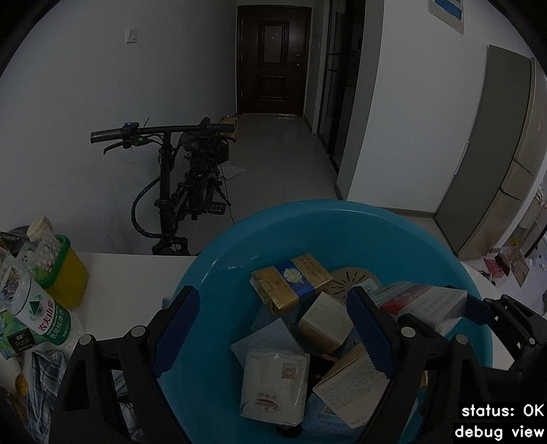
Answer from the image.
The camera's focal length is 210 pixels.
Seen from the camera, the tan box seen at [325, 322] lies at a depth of 19.1 centimetres.
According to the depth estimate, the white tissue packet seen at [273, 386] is 14.8 centimetres from the camera.
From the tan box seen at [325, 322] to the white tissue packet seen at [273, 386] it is 8.1 centimetres.
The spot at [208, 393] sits 12.5 centimetres from the camera.
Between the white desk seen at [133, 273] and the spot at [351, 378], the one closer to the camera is the spot at [351, 378].
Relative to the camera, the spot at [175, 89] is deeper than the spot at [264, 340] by 90.8 centimetres.
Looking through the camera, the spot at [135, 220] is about 62.7 centimetres away.
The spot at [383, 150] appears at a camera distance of 117.9 centimetres.
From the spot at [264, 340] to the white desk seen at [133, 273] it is 23.3 centimetres.
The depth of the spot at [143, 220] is 99.3 centimetres.
